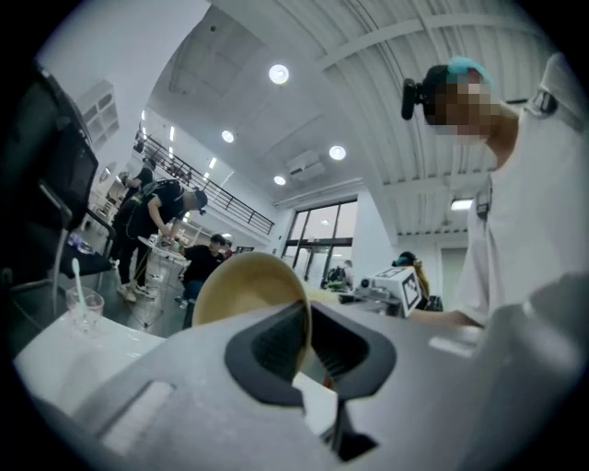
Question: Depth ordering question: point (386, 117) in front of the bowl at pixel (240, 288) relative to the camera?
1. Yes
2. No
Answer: 2

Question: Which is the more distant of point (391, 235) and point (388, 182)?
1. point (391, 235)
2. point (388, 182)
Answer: 1

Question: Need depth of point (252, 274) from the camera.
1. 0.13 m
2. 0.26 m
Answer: 1

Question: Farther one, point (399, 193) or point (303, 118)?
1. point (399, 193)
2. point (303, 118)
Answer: 2

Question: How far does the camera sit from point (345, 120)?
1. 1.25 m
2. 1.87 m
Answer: 1

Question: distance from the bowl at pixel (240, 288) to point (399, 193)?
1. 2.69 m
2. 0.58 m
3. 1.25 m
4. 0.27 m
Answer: 1

